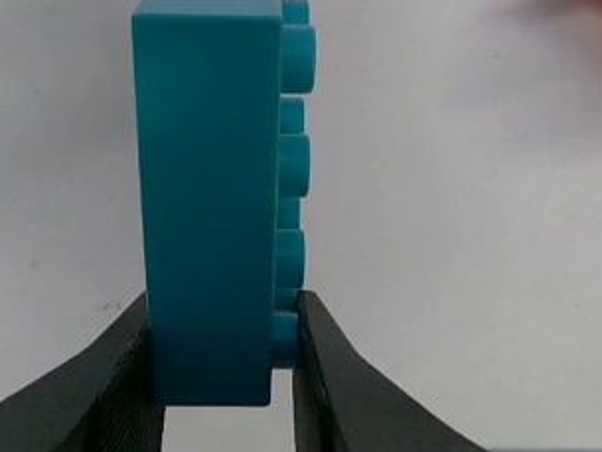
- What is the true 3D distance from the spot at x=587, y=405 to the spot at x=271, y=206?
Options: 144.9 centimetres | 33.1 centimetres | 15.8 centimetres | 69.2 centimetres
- 33.1 centimetres
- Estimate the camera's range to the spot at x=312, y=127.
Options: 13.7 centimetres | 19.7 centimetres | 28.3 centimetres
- 28.3 centimetres
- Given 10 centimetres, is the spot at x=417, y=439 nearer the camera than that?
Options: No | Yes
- Yes
